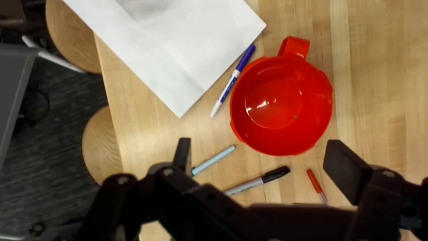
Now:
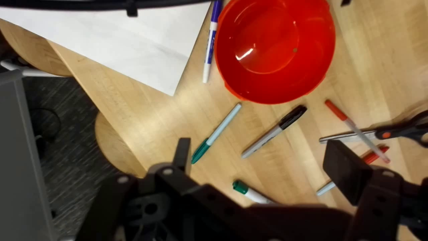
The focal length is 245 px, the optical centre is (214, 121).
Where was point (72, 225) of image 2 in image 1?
[6, 220]
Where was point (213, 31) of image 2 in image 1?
[234, 77]
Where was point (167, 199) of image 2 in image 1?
on the gripper
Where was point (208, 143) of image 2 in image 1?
[193, 172]
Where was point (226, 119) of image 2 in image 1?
[217, 155]
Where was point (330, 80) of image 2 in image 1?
[316, 153]
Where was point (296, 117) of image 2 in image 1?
[278, 176]
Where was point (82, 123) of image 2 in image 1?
[70, 119]
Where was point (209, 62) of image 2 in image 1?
[221, 101]
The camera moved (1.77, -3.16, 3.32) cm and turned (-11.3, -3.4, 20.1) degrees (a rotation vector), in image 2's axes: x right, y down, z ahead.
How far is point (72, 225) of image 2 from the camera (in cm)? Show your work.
Match in image 1: (6, 220)
Lens distortion: small
Without the rotation = (6, 220) rotated by (11.3, 3.4, -20.1) degrees = (77, 220)
Shift in x = 77 - 72 = 5 px, too small to triangulate
Depth by eye ≈ 182.4 cm
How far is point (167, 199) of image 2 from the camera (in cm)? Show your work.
Match in image 1: it moves with the camera, so can't triangulate
Depth by eye ≈ 10.8 cm
